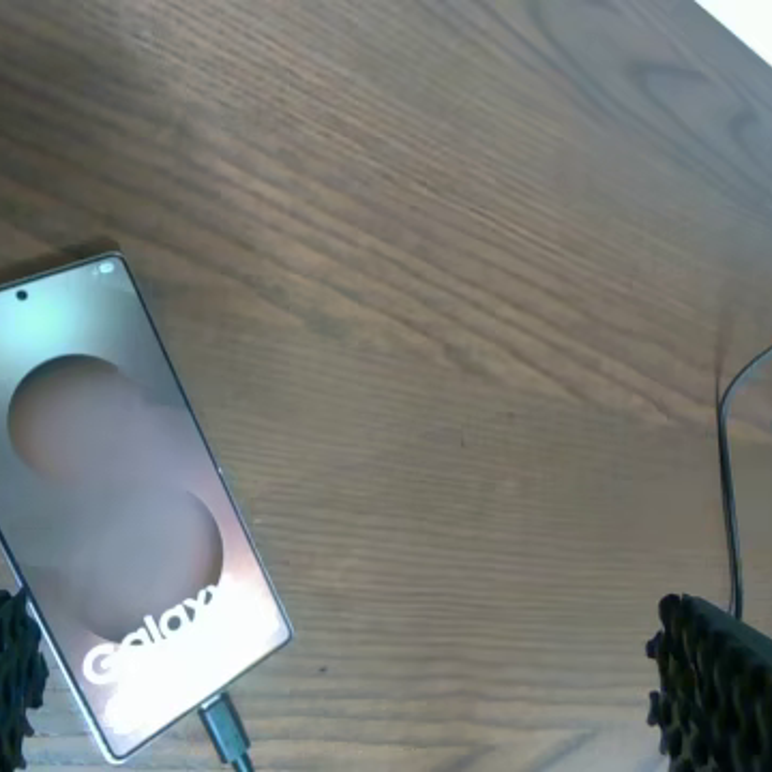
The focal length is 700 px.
What's the approach distance from the fingertips to the phone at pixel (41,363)?

14.4 centimetres

Measure the sideways offset of the phone from the jaws.

Left by 10.9 centimetres

